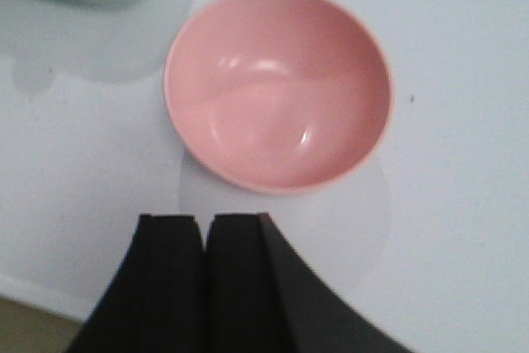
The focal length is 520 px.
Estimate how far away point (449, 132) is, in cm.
35.5
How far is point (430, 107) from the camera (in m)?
0.364
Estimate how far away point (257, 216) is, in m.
0.108
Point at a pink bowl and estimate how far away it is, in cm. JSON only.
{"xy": [278, 86], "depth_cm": 36.2}
